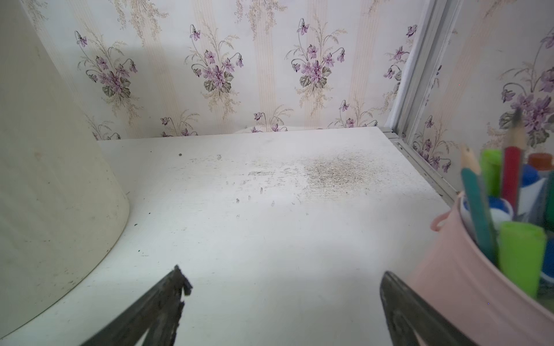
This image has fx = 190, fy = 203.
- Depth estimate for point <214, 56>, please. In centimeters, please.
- Depth: 42.6 cm.
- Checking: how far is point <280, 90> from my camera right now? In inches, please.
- Approximately 18.6 in.
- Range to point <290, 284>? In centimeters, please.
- The depth is 19.7 cm.
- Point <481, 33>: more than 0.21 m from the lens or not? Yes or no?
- Yes
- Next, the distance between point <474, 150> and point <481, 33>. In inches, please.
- I get 6.7 in.
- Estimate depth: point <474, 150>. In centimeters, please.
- It's roughly 31.8 cm from the lens.
